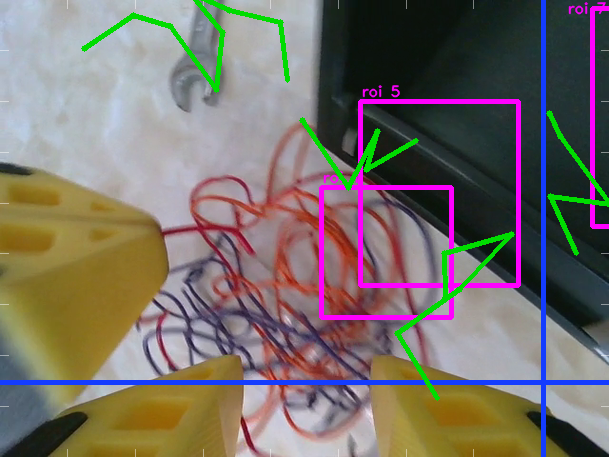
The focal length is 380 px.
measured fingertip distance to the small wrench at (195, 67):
16.5cm
